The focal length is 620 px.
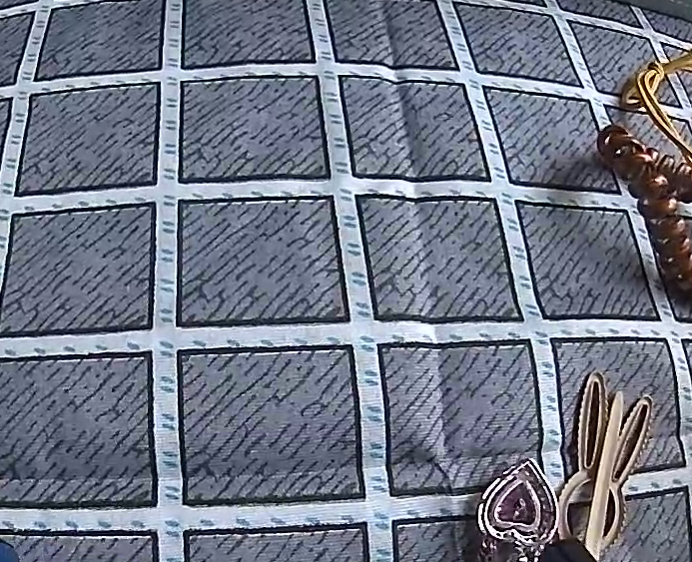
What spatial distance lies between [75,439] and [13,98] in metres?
0.10

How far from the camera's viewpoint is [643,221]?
0.540 feet

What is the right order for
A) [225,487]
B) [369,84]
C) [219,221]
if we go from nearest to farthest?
[225,487] < [219,221] < [369,84]

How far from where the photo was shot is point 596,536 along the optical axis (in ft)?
0.41

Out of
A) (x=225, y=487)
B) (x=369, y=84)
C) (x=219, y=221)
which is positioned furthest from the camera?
(x=369, y=84)

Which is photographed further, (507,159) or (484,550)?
(507,159)

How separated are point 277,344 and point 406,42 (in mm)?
103

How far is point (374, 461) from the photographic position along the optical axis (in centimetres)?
12.6

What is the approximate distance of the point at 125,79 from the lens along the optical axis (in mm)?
158

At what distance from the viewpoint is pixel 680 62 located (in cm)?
18.5

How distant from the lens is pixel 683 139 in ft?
0.60

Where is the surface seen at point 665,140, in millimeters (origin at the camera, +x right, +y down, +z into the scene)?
(105, -49, 180)

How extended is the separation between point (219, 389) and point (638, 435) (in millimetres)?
101

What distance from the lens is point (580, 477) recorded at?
0.13m

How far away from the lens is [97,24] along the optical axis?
6.53 inches

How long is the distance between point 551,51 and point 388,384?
128 mm

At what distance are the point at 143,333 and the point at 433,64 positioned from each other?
113 millimetres

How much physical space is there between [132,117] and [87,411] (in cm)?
7.9

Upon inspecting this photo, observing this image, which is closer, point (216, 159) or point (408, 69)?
point (216, 159)

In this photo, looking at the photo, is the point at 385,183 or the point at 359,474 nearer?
the point at 359,474

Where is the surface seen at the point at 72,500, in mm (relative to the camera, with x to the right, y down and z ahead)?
(-56, 45, 112)

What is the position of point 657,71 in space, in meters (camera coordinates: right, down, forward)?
(0.107, -0.074, 0.184)

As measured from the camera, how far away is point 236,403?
0.412 ft
